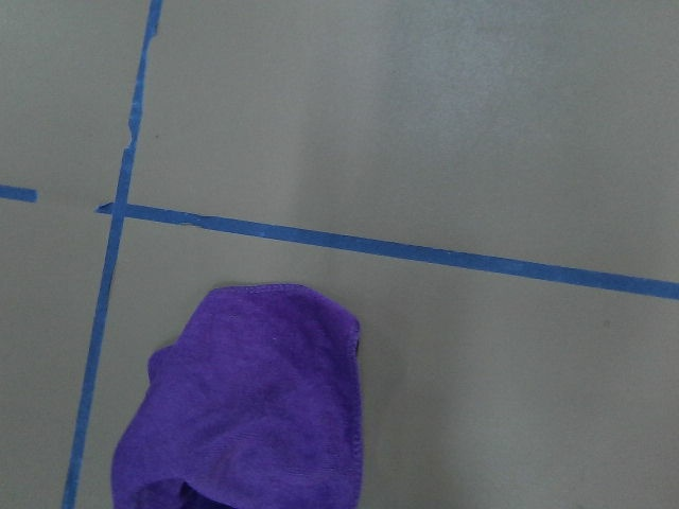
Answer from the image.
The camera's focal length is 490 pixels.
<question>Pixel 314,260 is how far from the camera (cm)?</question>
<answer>33.6</answer>
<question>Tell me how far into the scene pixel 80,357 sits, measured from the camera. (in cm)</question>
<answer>36.3</answer>
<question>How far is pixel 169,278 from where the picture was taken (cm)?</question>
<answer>35.4</answer>
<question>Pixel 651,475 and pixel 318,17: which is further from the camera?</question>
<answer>pixel 318,17</answer>
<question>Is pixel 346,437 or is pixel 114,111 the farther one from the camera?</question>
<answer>pixel 114,111</answer>
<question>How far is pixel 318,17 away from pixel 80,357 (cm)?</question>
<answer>30.2</answer>
